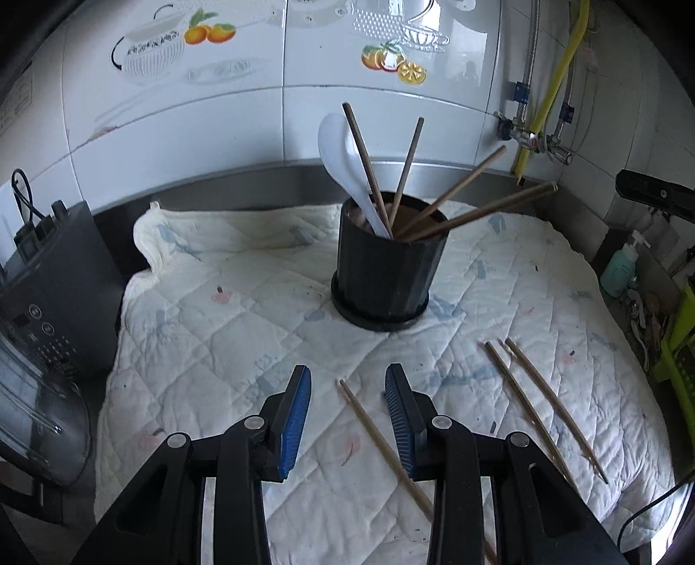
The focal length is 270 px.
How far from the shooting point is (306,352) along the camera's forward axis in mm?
256

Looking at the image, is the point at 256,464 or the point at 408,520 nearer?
the point at 256,464

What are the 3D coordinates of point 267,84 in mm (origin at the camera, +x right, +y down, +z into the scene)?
(-101, -271, 240)

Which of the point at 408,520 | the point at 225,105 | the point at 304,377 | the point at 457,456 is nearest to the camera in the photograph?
the point at 457,456

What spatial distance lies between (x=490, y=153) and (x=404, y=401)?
0.51m

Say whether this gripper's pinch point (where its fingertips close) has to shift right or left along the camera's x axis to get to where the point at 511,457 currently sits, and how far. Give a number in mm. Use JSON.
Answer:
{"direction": "right", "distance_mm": 46}

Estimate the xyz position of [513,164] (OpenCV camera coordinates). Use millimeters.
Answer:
(344, -284, 422)

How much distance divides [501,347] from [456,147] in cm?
33.5

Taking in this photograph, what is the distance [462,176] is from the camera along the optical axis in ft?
1.28

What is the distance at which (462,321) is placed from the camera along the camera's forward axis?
0.30 m

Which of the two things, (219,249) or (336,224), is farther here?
(336,224)

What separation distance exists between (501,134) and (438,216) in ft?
1.01

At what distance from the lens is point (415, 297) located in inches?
10.18

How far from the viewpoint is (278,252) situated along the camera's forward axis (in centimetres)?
36.2

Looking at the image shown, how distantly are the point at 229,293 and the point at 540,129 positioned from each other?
619 millimetres

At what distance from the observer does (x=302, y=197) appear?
1.145ft

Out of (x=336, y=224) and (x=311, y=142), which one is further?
(x=336, y=224)

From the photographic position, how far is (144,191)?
27.0 cm

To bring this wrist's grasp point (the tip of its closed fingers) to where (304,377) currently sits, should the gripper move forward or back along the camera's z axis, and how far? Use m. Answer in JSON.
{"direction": "back", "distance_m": 0.018}

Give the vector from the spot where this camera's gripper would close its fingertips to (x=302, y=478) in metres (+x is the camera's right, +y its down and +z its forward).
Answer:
(-0.035, 0.102, 0.042)

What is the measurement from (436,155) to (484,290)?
0.777ft

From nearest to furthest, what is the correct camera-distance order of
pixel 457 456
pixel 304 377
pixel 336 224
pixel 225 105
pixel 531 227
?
1. pixel 457 456
2. pixel 304 377
3. pixel 225 105
4. pixel 336 224
5. pixel 531 227

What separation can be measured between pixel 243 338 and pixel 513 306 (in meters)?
0.35

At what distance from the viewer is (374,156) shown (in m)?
0.36

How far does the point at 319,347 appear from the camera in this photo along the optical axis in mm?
261

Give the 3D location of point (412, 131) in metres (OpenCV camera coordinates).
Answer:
(0.099, -0.262, 0.341)

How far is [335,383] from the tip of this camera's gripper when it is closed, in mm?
112
